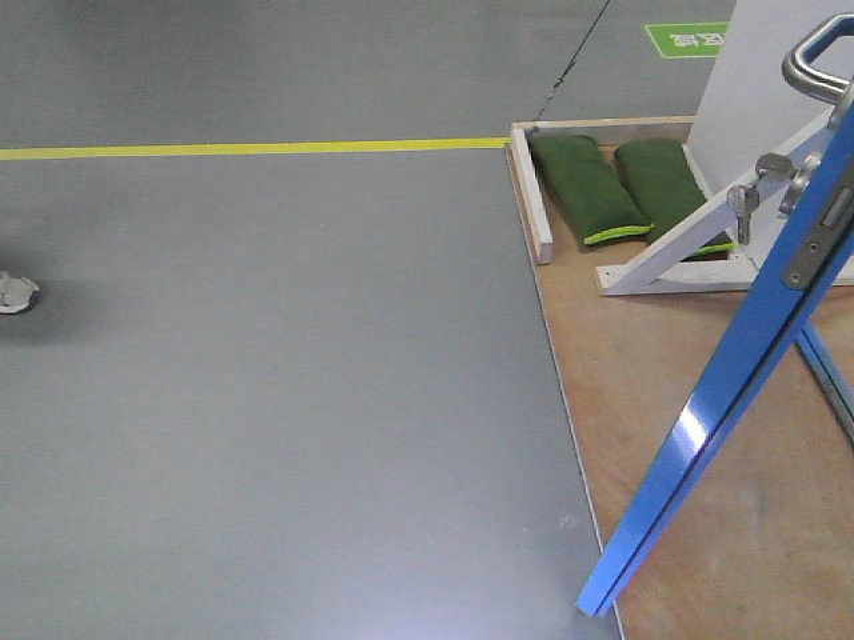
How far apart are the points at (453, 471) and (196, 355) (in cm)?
69.0
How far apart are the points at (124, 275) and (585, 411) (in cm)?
127.0
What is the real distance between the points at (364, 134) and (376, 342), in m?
0.89
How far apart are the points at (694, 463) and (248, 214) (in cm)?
152.3
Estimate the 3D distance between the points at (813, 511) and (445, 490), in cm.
72.5
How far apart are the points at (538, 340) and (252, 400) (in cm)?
69.6
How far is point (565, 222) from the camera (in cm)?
184.4
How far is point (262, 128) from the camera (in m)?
2.25
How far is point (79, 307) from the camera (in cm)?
171.6
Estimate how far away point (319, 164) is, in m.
2.06
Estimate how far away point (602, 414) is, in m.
1.46
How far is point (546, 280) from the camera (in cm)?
171.6
